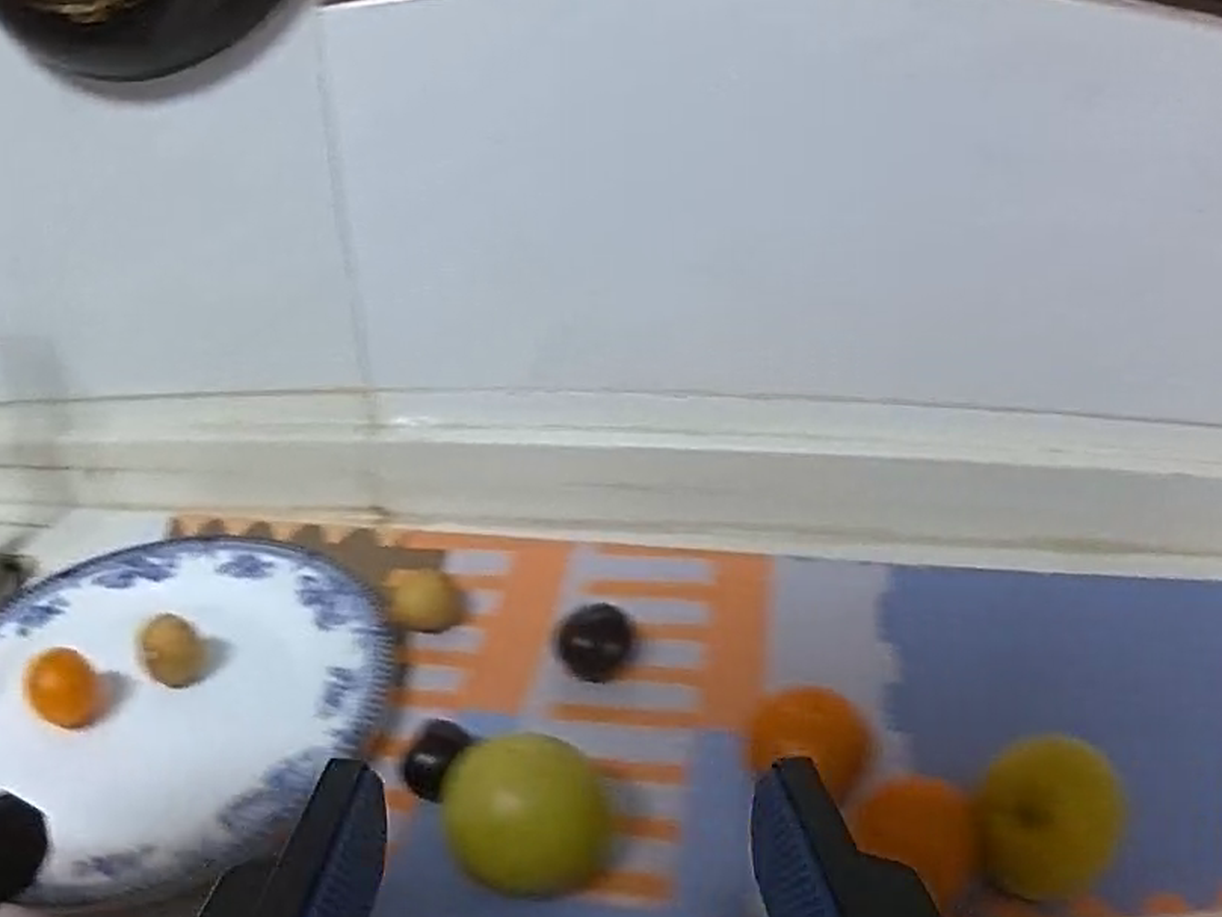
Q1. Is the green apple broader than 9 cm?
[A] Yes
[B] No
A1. B

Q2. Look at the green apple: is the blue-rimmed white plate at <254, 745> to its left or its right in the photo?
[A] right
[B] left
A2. B

